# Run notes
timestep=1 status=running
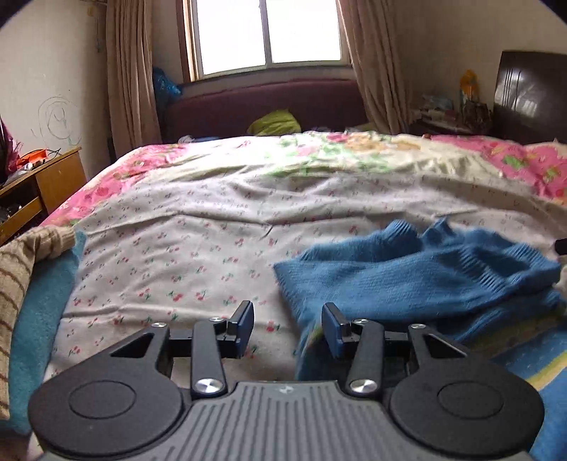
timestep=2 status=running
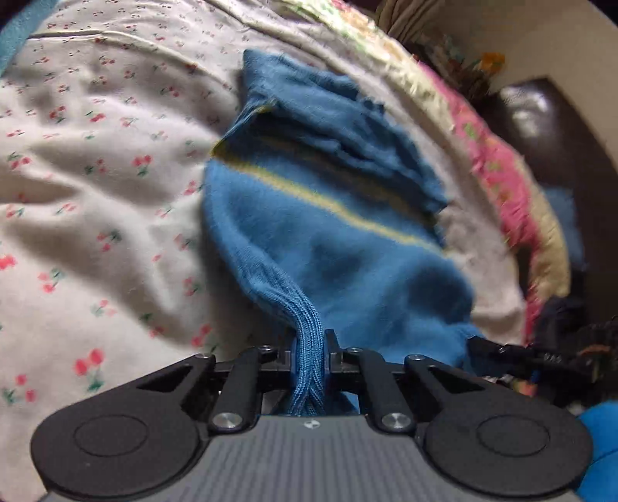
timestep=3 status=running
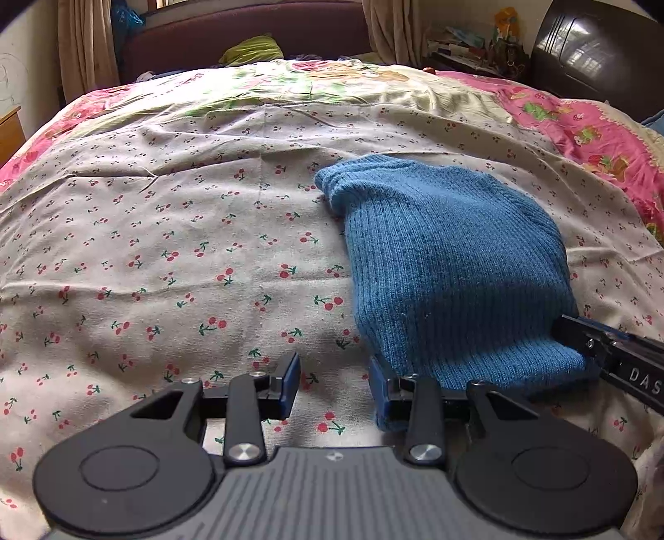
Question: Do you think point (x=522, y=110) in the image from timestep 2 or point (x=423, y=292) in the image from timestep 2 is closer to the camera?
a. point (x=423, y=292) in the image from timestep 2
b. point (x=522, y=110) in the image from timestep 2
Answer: a.

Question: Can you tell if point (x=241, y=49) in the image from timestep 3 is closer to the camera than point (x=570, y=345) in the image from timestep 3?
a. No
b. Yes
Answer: a.

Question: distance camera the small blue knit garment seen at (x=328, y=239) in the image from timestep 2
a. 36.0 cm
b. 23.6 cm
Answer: b.

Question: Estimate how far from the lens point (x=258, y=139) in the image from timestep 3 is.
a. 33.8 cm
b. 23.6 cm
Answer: a.

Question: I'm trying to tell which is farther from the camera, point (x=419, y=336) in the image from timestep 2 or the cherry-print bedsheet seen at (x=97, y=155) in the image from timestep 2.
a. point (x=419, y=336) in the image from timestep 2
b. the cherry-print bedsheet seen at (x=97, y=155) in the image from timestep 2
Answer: a.

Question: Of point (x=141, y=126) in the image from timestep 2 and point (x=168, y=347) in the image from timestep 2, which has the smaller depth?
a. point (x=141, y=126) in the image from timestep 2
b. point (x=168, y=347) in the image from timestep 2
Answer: b.

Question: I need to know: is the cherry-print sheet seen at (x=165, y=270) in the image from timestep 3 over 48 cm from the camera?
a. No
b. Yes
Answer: a.

